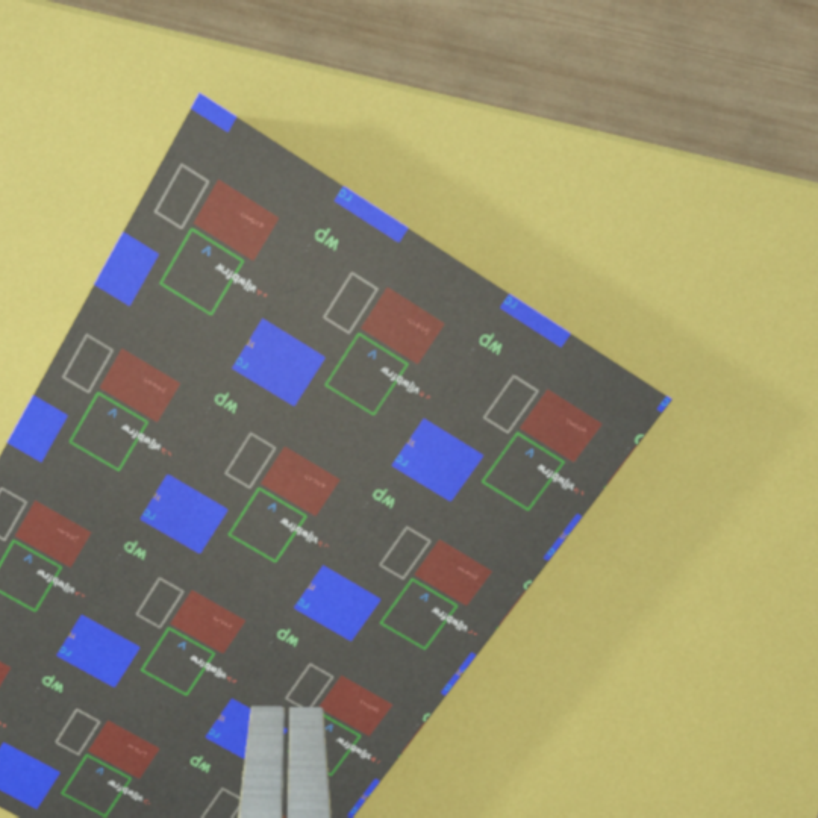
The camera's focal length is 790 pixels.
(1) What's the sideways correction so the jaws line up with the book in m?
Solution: 0.013 left
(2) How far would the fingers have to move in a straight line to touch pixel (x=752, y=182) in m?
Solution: 0.207
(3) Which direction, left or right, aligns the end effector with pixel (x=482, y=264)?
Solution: right
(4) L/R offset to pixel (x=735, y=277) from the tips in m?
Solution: 0.134 right
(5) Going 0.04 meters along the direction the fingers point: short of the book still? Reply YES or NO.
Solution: YES.
